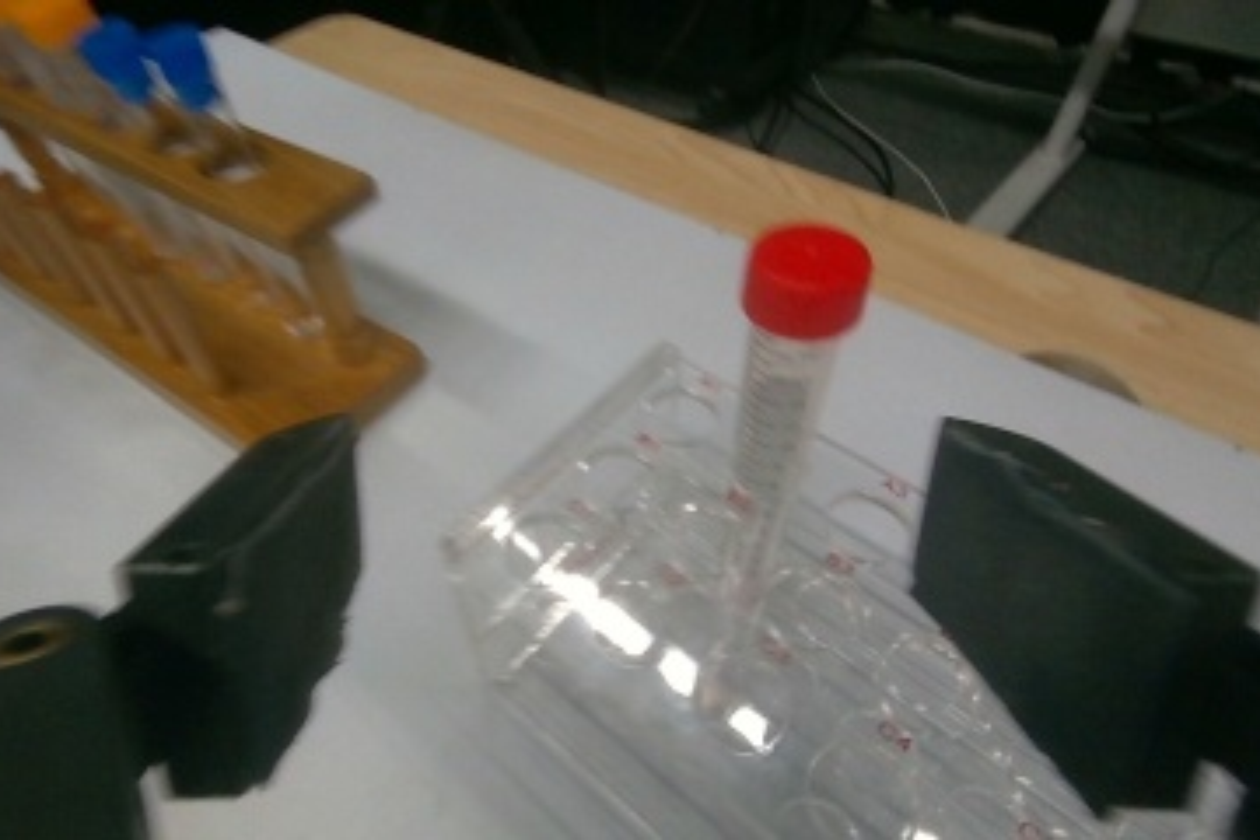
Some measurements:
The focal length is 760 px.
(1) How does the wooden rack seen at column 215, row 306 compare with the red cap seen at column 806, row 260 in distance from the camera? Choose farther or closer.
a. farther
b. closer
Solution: a.
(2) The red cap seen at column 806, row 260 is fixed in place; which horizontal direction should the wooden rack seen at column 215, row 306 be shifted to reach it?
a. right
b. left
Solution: a.
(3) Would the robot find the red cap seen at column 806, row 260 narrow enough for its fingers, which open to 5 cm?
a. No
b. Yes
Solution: b.
